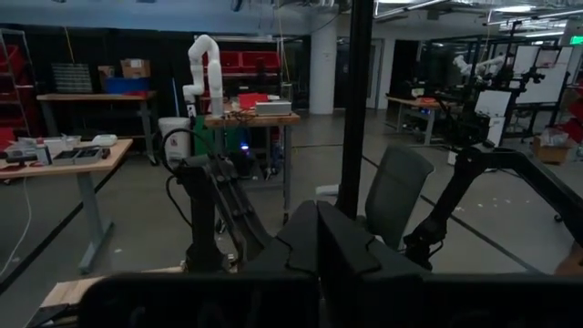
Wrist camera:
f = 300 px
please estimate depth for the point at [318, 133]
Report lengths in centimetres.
roughly 560.9 centimetres

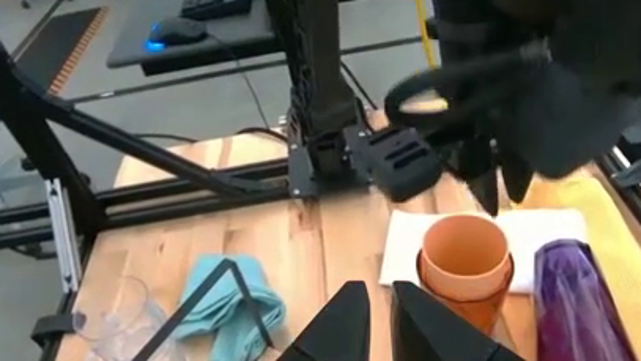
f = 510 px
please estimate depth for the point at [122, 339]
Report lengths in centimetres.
roughly 49.4 centimetres

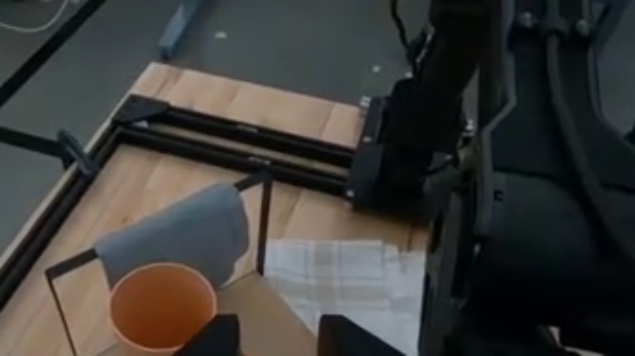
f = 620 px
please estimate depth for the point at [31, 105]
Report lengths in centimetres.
roughly 221.9 centimetres

